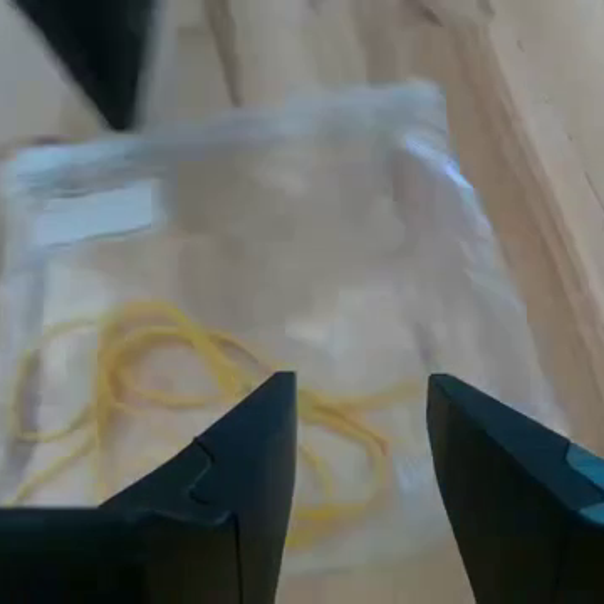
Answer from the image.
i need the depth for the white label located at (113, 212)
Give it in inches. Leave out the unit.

7.4

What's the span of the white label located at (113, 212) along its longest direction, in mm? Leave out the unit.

44

